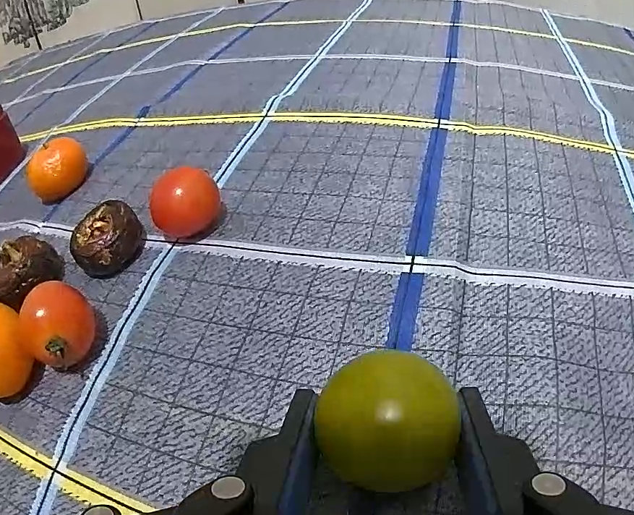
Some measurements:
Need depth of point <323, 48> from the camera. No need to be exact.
0.35 m.

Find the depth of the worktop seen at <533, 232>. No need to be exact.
0.17 m.

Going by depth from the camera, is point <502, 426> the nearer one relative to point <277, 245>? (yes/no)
Yes.

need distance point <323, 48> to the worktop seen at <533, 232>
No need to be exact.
0.26 m.

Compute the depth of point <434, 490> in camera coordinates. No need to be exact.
0.11 m.

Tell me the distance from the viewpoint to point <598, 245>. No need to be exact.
0.16 m.

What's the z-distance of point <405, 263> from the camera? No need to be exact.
0.16 m.

